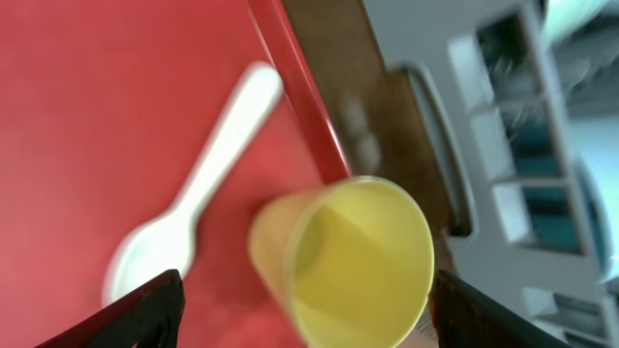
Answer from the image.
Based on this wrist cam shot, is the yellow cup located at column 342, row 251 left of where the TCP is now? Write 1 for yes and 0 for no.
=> 0
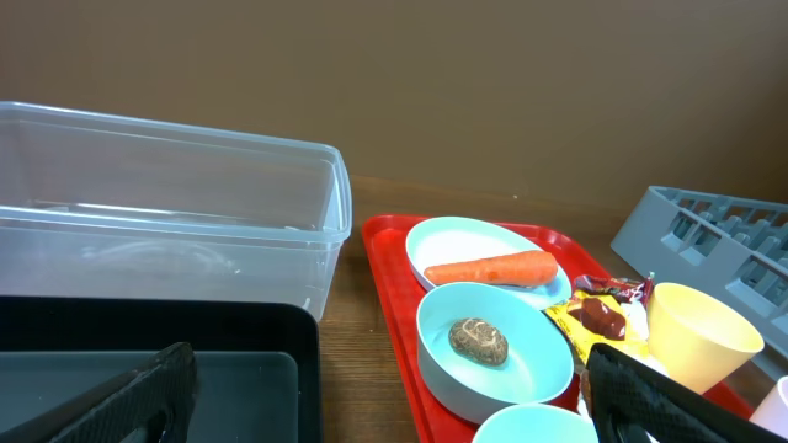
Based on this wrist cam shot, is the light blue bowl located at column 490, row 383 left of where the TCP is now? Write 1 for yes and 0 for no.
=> 0
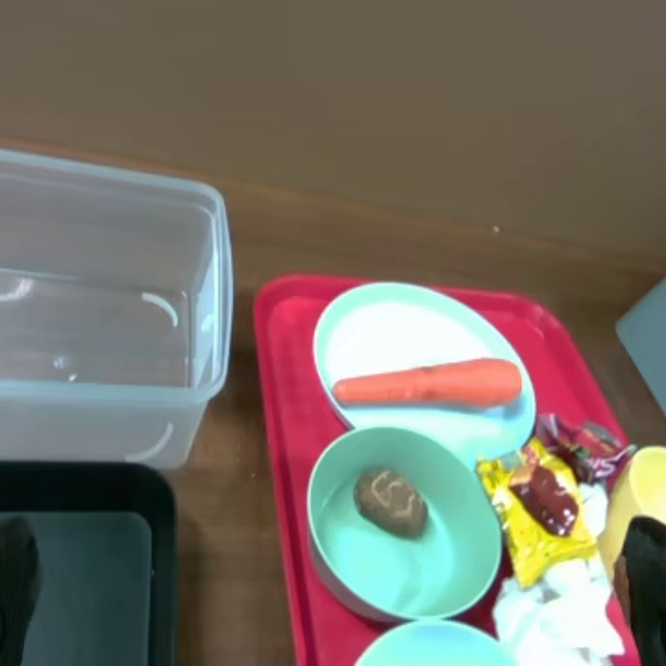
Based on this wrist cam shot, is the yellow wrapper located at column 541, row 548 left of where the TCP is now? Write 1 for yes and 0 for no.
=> 0
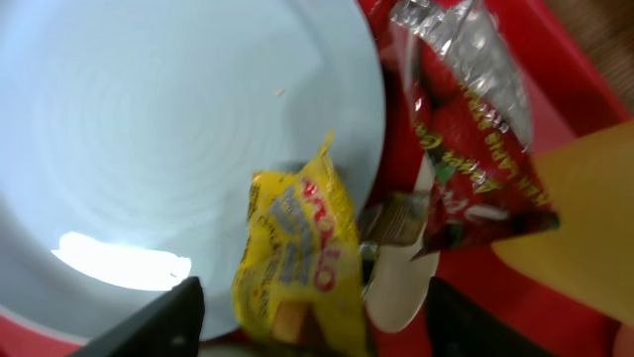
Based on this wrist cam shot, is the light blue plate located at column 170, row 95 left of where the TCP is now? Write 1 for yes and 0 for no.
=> 1
